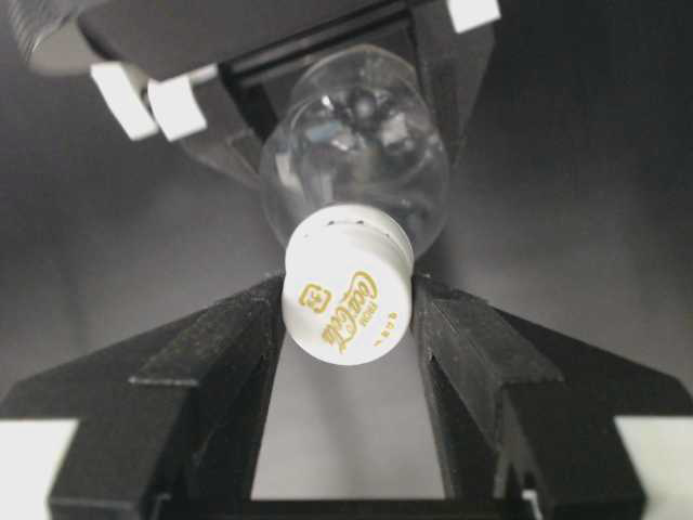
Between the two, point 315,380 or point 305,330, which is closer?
point 305,330

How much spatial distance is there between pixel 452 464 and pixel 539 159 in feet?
0.80

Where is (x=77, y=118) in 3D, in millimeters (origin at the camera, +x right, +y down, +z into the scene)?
(-129, -73, 342)

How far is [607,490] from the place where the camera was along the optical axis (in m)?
0.08

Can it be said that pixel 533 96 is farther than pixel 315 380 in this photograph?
No

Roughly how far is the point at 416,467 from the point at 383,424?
0.04m

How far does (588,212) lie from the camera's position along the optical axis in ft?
1.15

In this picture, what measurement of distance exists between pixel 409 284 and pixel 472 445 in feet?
0.14

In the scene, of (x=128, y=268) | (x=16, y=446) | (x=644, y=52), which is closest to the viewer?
(x=16, y=446)

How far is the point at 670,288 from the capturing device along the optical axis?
364 millimetres

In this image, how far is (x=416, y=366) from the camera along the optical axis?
392mm

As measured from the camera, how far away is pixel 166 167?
350 millimetres

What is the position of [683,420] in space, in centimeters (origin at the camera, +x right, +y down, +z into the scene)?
(3.8, 1.7, 7.9)

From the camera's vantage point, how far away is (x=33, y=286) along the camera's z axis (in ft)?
1.27

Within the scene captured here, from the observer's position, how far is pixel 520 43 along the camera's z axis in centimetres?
31.7

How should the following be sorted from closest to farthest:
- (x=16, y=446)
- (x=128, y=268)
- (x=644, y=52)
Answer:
(x=16, y=446) < (x=644, y=52) < (x=128, y=268)

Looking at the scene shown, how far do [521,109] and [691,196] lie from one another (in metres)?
0.10

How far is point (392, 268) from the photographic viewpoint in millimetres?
156

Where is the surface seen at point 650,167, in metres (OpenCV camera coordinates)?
(0.148, -0.049, 0.337)

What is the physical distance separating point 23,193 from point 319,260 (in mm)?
263

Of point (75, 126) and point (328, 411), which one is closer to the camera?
point (75, 126)

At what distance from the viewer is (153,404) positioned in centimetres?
8.4
